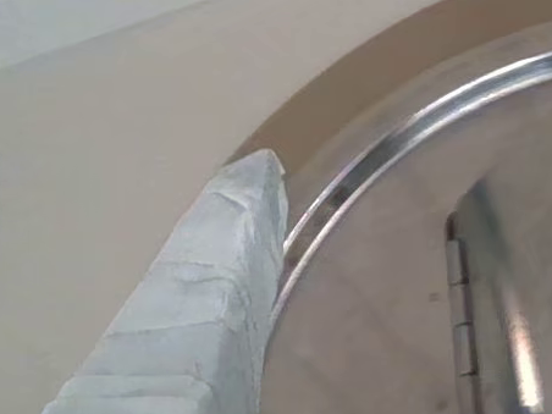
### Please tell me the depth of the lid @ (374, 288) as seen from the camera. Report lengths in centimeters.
21.2 cm

